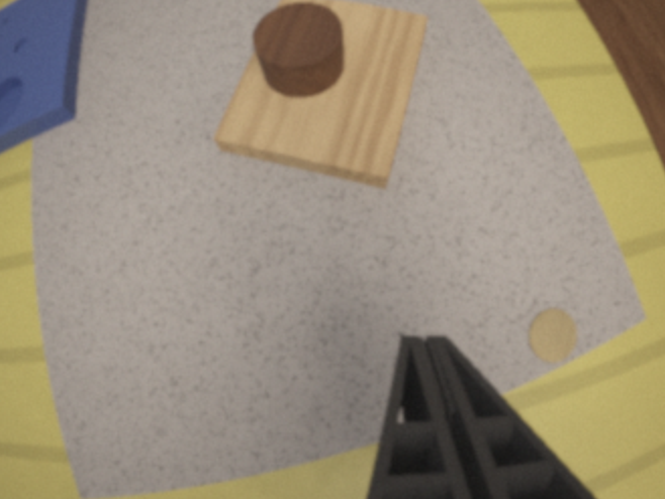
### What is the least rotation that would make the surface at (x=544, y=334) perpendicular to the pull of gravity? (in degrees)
0 deg.

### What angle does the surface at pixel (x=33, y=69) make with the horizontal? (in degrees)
1 deg.

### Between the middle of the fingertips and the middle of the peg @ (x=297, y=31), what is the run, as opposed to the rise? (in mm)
135 mm.

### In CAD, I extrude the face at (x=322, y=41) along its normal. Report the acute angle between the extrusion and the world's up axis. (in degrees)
1 deg.

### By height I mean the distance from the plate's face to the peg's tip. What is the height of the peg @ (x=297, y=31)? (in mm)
22 mm.

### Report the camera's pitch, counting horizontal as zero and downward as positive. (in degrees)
75 deg.

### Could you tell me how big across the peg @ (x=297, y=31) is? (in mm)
39 mm.

